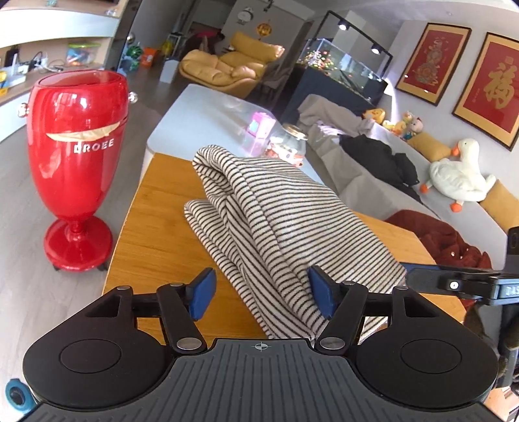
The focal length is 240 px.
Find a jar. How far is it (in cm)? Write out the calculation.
Location: (287, 141)
Edges: (269, 137), (305, 149)
Apparent size = sqrt((305 - 269)**2 + (149 - 137)**2) = 38 px
Physical size ~ 11.6 cm
Distance from the camera = focal length * physical size / apparent size = 240 * 11.6 / 38 = 73.3 cm
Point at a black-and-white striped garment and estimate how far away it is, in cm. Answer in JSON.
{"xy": [265, 223], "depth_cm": 15.5}
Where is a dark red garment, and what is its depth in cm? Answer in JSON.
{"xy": [447, 248], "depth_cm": 74.3}
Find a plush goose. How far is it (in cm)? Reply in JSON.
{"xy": [460, 180], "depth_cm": 118.8}
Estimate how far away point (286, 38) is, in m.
4.51
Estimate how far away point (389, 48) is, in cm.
228.3
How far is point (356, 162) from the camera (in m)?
1.41
